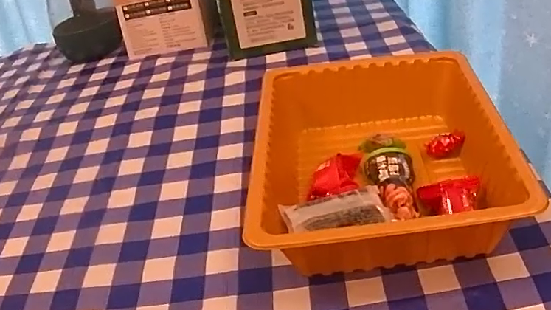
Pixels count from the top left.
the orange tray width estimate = 219mm.
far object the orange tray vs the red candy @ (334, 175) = The orange tray.
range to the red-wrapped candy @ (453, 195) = 435mm.
